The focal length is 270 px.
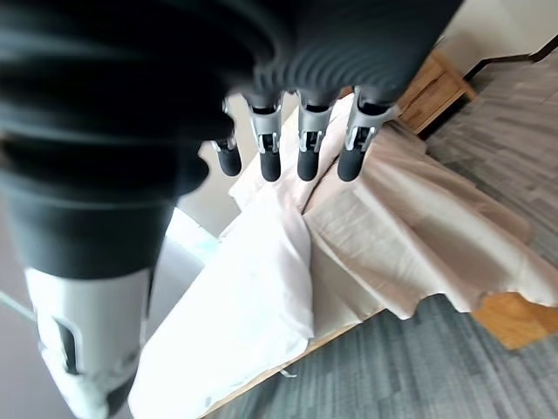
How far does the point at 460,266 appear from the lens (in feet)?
1.765

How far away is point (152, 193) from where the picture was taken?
0.062 metres

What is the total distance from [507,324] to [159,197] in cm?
78.9

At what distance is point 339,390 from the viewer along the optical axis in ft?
2.971

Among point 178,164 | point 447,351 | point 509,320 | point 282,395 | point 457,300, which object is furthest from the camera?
point 282,395

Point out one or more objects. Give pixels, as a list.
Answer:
- skirt [410, 227]

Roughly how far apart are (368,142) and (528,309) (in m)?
0.679

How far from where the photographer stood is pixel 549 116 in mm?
967

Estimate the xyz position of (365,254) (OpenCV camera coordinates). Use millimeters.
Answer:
(207, 64, 570)

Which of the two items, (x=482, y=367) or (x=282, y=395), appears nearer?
(x=482, y=367)

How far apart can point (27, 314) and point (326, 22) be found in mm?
2095

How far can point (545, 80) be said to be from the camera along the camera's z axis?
1113 millimetres

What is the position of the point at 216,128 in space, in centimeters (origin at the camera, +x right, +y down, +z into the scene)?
(-1.2, -2.3, 6.7)

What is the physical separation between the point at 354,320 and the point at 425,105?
148.7 cm

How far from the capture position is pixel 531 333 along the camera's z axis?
1.915ft

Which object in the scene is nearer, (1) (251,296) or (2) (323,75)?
(2) (323,75)

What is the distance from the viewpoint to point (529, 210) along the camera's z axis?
79.6 centimetres

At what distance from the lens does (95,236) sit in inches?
2.41
